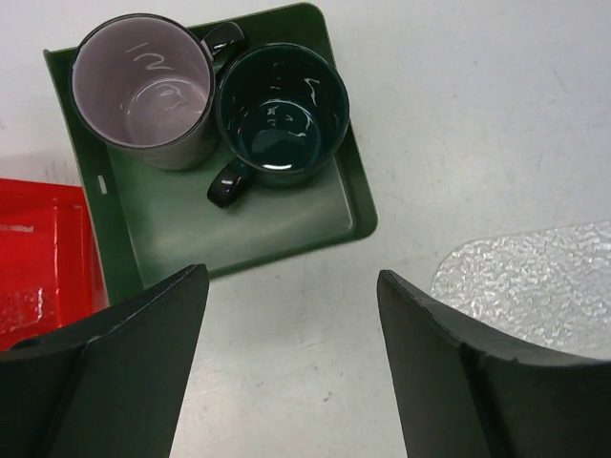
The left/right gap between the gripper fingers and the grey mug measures 5 inches left.
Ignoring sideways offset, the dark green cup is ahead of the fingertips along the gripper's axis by 8 inches.
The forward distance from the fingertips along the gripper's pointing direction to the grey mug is 8 inches.
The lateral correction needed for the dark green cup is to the left.
